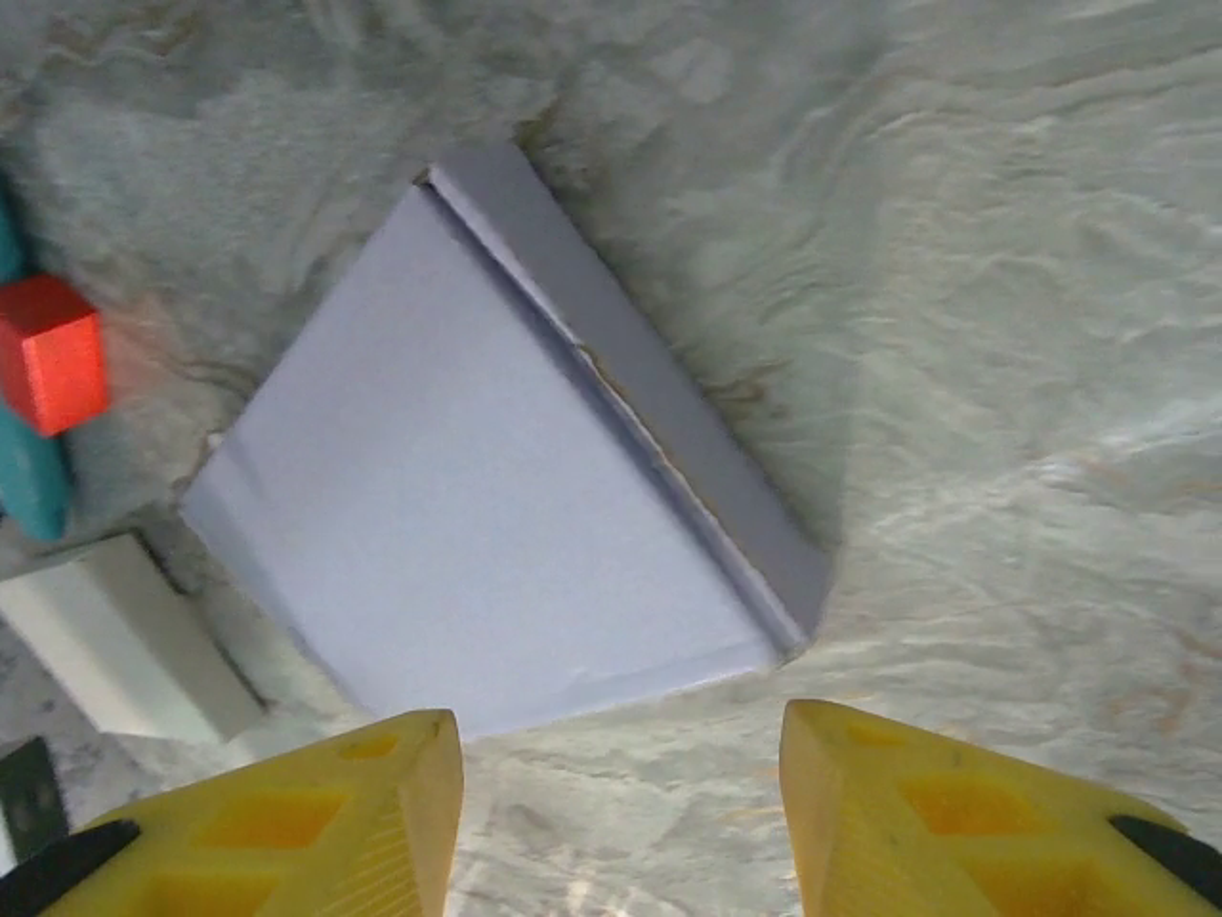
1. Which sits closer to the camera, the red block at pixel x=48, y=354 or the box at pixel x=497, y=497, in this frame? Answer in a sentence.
Between the red block at pixel x=48, y=354 and the box at pixel x=497, y=497, the one that comes first in depth is the box.
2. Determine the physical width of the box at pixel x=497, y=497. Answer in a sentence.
The breadth of the box at pixel x=497, y=497 is about 13.1 cm.
